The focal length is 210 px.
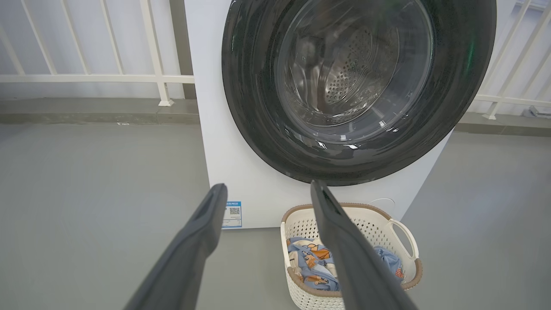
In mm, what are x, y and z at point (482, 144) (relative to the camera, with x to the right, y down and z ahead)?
(1244, -37, 1235)

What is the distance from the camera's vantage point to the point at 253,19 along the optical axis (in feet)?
1.04

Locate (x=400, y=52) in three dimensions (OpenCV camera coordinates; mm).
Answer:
(244, -193, 409)

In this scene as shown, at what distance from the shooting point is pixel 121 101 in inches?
48.34

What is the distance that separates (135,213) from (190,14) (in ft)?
1.97

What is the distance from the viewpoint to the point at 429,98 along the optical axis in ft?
1.35

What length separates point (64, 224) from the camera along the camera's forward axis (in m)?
0.59

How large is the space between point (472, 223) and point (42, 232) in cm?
134.1

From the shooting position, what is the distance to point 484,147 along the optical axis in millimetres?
1199

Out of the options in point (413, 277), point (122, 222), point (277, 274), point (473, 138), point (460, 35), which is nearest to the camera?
point (460, 35)

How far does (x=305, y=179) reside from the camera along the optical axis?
0.48m

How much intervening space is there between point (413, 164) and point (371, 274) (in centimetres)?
57.2

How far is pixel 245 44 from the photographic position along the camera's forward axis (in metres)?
0.34

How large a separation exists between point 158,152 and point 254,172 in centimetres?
65.4

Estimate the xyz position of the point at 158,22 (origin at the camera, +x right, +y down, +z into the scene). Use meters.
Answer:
(-0.561, -0.612, 0.986)

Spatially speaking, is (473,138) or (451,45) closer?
(451,45)

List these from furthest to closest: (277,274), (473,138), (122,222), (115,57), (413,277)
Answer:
(473,138) → (115,57) → (122,222) → (277,274) → (413,277)

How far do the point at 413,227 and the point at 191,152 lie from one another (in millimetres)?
899

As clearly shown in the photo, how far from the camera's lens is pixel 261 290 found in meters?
0.48

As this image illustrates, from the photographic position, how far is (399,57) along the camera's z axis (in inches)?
16.35

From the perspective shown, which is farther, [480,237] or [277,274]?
[480,237]

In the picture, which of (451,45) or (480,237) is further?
(480,237)

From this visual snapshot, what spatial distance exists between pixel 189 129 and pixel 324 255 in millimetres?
925
